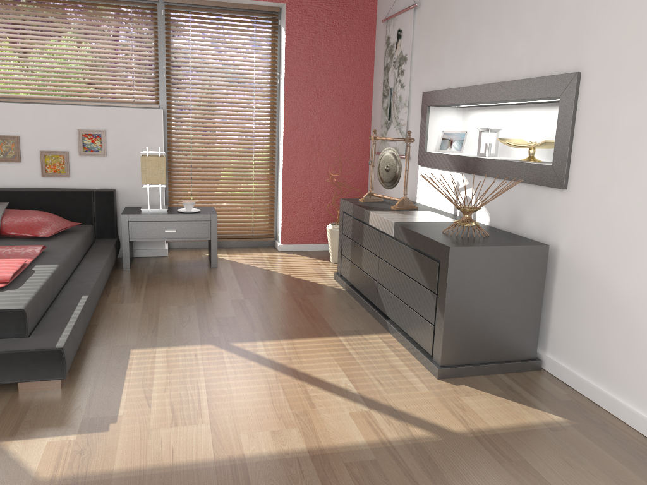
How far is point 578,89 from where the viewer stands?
8.01 feet

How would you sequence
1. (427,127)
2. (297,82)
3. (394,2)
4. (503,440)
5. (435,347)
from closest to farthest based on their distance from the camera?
(503,440) → (435,347) → (427,127) → (394,2) → (297,82)

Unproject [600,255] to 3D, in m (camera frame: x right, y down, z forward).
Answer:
(1.16, 0.05, 2.34)

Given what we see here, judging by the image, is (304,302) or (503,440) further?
(304,302)

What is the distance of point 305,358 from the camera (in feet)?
8.88

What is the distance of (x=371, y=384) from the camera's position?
2450mm

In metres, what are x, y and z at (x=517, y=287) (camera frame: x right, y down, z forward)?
(0.89, 0.21, 2.56)

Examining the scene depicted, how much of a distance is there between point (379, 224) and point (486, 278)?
0.90m

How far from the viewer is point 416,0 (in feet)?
13.3

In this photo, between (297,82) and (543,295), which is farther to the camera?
(297,82)

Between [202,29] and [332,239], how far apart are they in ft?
6.87

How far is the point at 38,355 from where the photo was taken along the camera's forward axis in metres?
2.24

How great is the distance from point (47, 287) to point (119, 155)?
197 centimetres

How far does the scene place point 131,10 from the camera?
4.57 metres

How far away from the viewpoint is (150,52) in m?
4.67

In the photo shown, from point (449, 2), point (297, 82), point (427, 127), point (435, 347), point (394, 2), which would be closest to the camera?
point (435, 347)

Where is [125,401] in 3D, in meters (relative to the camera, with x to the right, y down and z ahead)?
(-0.79, 0.63, 2.23)

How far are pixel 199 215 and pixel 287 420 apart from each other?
2.45 metres

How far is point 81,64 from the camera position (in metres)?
4.50

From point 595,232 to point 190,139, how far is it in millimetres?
3528

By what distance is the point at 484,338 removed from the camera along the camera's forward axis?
101 inches

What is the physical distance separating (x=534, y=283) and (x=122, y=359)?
1947 millimetres
